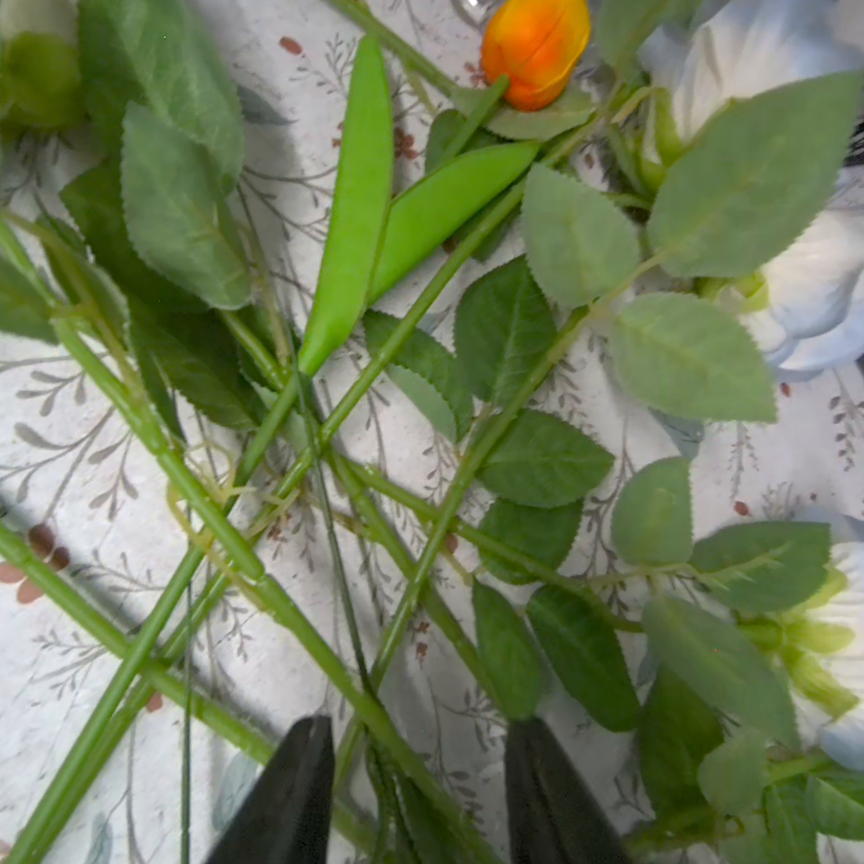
Query: Cropping steadily from the right border, which object starts losing pixels first: the big leaf near 578,641 or the stem near 420,64?
Result: the big leaf
Query: To get the big leaf near 578,641 more centred, should the arm rotate the camera a bit left?
Result: no
Query: If objects in the photo were listed from top to bottom, which of the orange bloom near 540,29 or the big leaf near 578,641 would come earlier?
Result: the orange bloom
